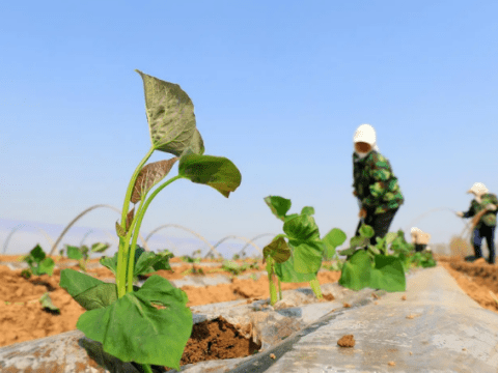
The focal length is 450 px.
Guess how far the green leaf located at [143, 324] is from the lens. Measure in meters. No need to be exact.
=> ~0.32 meters.
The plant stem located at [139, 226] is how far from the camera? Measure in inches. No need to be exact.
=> ~14 inches.
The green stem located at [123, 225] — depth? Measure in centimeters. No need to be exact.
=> ~36 centimeters.
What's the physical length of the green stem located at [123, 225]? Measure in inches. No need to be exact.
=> ~5 inches.
